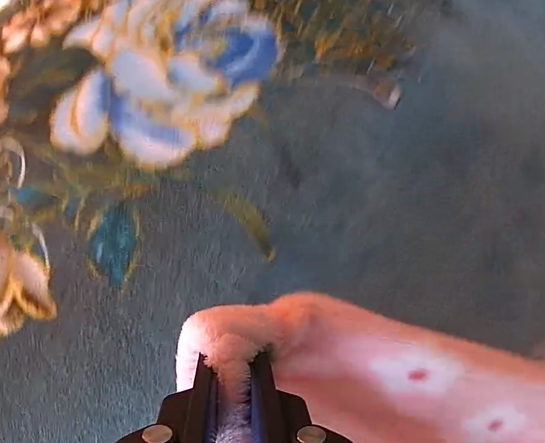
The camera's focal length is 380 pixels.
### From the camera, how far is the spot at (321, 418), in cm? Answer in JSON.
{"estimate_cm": 12.6}

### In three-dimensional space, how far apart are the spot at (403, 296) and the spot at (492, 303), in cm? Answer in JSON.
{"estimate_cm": 6.9}

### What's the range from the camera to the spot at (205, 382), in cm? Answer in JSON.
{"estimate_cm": 9.1}

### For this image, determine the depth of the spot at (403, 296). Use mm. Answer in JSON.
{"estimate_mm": 209}

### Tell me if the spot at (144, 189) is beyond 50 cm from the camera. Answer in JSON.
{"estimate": false}

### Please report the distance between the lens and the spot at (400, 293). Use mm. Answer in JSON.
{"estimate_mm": 210}

